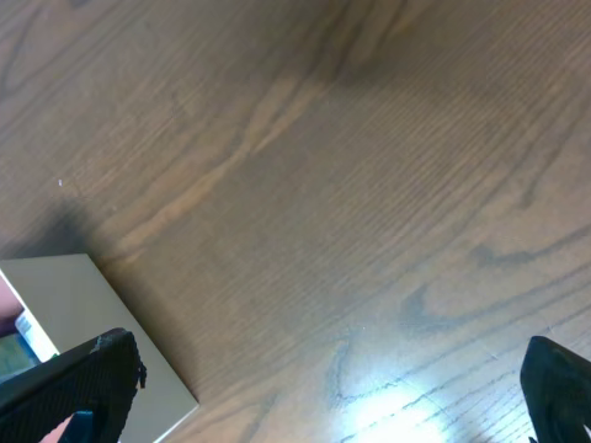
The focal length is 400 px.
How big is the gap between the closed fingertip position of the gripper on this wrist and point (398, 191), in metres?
0.254

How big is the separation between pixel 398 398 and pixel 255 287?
0.505 ft

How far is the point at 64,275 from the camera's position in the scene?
1.217ft

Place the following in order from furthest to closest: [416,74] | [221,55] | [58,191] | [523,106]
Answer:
[58,191] → [221,55] → [416,74] → [523,106]

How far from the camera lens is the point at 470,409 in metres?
0.308

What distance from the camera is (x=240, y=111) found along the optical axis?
0.371m

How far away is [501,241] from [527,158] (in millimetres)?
69

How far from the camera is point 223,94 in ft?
1.237

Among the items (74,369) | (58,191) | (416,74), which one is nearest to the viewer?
(74,369)

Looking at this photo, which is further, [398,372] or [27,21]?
[27,21]

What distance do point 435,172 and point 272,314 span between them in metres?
0.186

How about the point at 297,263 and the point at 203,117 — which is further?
the point at 203,117

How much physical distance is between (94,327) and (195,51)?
26.7 cm

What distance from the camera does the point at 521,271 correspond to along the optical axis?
0.299 m

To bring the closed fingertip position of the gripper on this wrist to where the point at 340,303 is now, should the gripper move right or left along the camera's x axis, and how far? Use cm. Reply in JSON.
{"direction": "right", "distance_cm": 3.2}

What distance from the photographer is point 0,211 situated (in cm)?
45.1

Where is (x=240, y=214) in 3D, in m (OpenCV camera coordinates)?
(-0.049, -0.006, 0.369)

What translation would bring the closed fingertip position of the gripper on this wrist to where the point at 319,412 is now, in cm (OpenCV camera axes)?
(1.4, 13.1, 24.9)

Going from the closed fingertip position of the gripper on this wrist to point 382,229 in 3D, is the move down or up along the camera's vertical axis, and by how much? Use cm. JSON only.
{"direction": "up", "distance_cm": 2.8}

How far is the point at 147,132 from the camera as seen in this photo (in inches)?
15.75

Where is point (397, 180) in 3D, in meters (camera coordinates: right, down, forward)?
(0.085, -0.035, 0.329)

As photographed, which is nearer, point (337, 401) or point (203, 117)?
point (337, 401)

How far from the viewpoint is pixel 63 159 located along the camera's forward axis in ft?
1.406

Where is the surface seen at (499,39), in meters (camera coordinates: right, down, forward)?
(0.164, -0.146, 0.307)

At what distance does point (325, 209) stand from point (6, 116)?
36.9cm

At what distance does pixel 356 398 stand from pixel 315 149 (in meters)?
0.216

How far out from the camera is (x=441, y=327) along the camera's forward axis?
12.45 inches
